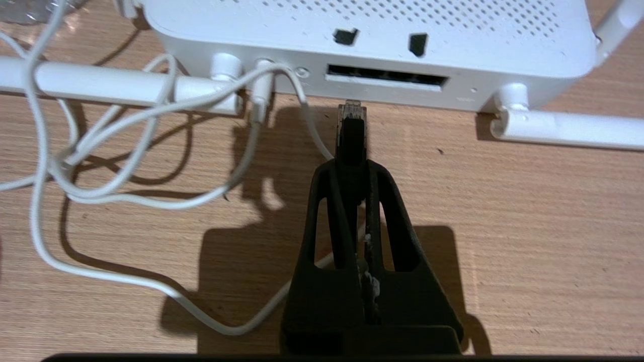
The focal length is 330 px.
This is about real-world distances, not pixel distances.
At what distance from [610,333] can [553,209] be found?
0.058m

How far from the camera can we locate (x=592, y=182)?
6.50 inches

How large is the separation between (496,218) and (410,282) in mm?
97

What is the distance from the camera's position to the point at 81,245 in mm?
136

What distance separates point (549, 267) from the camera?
0.150 metres

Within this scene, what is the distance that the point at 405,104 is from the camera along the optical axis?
16.9 centimetres

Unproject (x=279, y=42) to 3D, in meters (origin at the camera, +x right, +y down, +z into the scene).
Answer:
(-0.018, -0.059, 0.133)

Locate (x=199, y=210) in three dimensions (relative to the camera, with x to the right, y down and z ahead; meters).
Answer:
(-0.055, 0.011, 0.145)

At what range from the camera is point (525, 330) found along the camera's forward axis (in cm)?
14.1

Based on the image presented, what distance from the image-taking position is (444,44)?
0.138 metres

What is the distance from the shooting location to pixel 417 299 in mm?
76

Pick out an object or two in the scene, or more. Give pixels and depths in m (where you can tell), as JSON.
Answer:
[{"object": "desk", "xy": [528, 225], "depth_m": 0.155}, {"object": "ethernet cable", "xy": [351, 140]}, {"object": "router", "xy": [372, 44], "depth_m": 0.135}]

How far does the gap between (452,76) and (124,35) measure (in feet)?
0.546

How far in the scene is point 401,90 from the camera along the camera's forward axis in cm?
15.7

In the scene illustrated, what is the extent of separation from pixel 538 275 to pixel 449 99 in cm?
9.2
